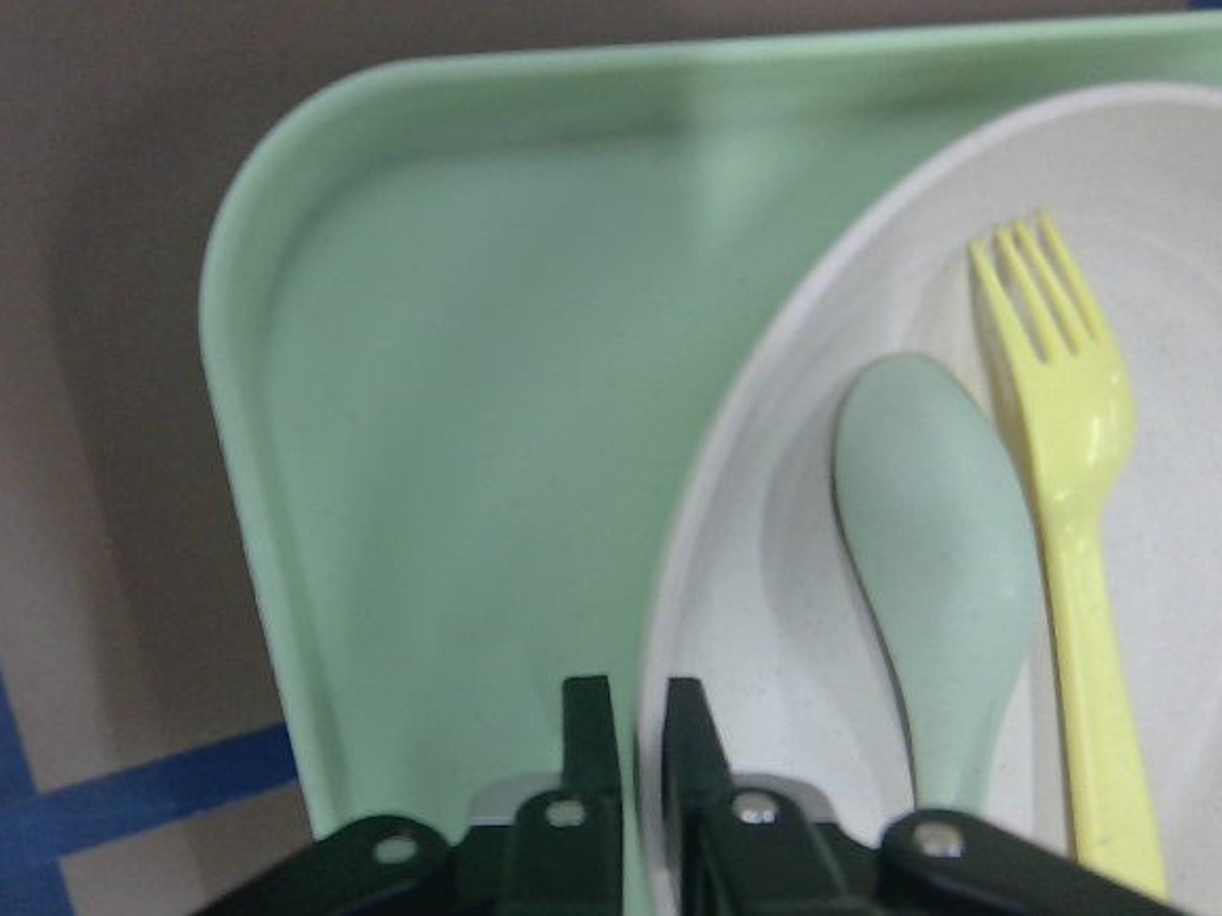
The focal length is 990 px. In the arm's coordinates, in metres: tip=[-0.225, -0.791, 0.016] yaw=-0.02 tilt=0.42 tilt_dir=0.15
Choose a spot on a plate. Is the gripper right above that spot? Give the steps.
Plate: pixel (760, 613)
Where the gripper would land: (602, 717)
Gap right in the image: about 0.028 m
Gap up in the image: about 0.017 m
Image right, in the arm's axes = (cos(yaw), sin(yaw)) = (cos(-0.02), sin(-0.02)) = (1.000, -0.020)
Image up, in the arm's axes = (-sin(yaw), cos(yaw)) = (0.020, 1.000)
Move = gap right * image right + gap up * image up = 0.028 * (1.000, -0.020) + 0.017 * (0.020, 1.000) = (0.028, 0.016) m
New position = tip + move = (-0.225, -0.791) + (0.028, 0.016) = (-0.197, -0.775) m
Length of the move = sqrt(0.028^2 + 0.016^2) = 0.032 m
Lined up (within 0.02 m)? 0.032 >= 0.02, so no
